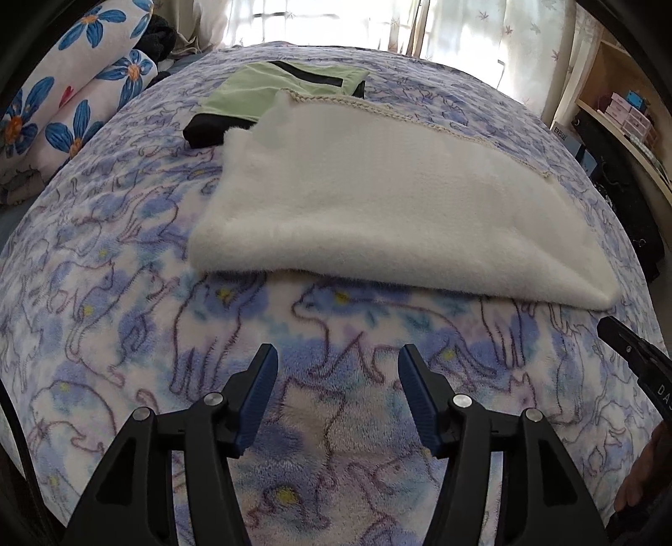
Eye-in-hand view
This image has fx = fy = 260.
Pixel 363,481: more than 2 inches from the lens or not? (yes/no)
Yes
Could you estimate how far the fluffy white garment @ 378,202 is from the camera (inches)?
The camera is 9.0 inches from the fluffy white garment @ 378,202.
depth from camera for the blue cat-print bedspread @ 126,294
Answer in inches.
Looks like 6.8 inches.
